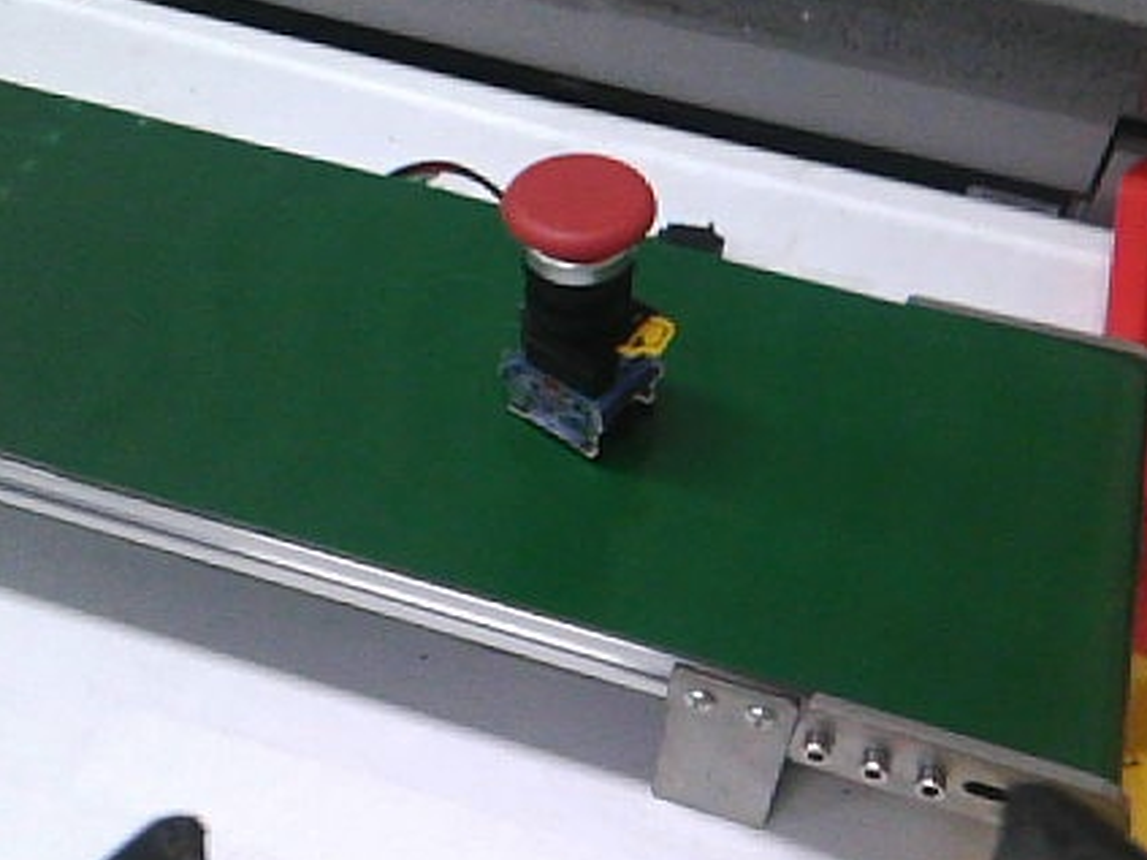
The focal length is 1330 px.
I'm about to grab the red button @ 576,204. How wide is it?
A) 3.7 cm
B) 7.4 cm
A
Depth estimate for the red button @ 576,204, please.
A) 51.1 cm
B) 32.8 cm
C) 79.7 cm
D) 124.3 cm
B
